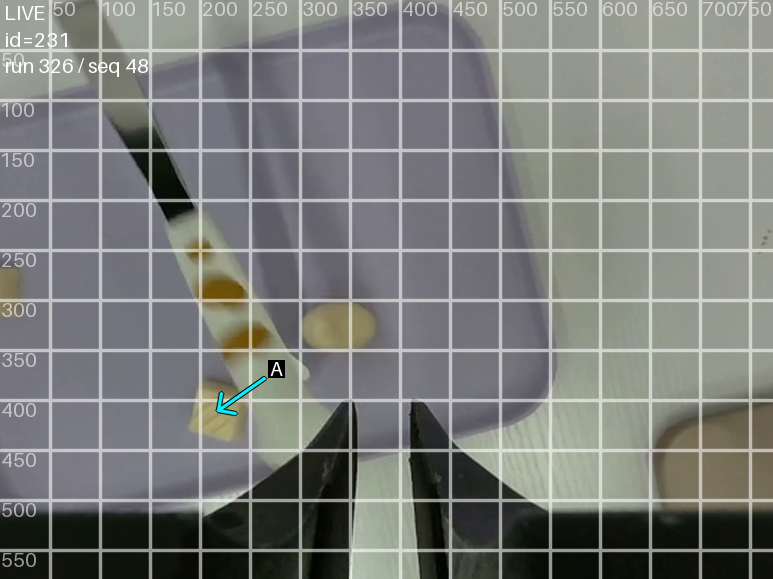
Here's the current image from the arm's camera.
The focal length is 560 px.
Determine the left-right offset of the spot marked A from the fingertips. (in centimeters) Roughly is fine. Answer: 8 centimeters left
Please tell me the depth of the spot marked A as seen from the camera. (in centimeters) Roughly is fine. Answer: 28 centimeters
